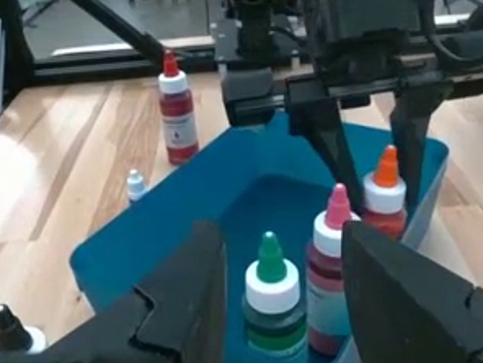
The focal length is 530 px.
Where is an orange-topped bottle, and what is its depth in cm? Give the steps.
Pixel: (382, 185)
Edge pixels: (364, 192), (405, 192)
Apparent size = 405 - 364 = 41 px
Actual size ≈ 2.4 cm
Distance from the camera = focal length × actual size / apparent size = 530 × 2.4 / 41 = 31.0 cm
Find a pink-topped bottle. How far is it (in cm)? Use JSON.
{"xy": [327, 303], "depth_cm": 31.0}
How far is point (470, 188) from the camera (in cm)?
48.3
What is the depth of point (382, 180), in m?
0.321
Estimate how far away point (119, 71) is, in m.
0.804
